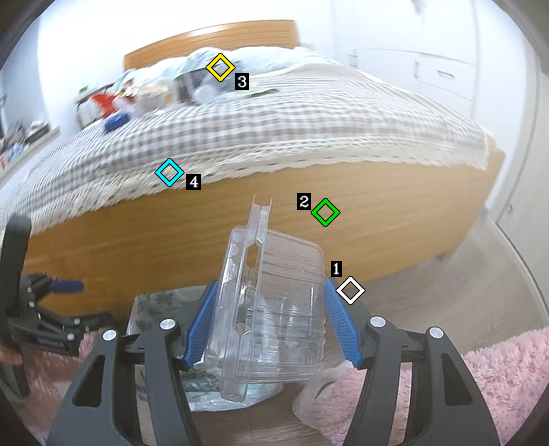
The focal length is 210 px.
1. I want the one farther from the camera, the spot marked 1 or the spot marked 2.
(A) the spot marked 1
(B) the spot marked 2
(A)
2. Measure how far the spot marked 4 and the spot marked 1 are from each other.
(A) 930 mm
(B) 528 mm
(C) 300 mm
(B)
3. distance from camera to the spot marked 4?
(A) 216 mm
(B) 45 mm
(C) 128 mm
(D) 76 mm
(A)
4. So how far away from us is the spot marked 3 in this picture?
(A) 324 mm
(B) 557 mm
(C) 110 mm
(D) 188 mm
(A)
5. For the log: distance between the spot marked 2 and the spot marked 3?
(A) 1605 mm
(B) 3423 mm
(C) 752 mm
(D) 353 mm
(D)
